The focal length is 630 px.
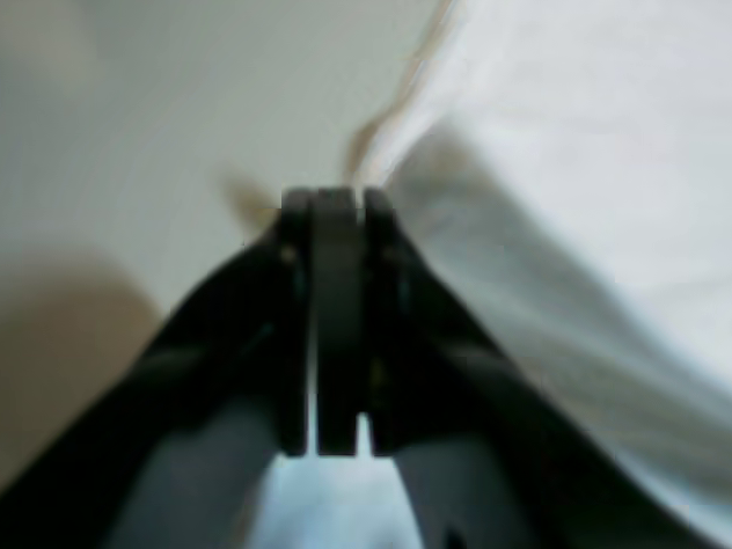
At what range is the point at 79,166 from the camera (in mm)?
175

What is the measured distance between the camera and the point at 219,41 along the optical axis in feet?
0.680

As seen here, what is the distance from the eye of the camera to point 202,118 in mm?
187

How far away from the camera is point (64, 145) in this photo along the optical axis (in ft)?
0.587

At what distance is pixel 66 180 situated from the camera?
0.564ft

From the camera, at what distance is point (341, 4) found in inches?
8.69

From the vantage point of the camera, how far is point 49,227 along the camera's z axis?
0.163 metres

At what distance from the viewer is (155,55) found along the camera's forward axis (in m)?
0.202

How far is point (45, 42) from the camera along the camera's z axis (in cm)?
20.4
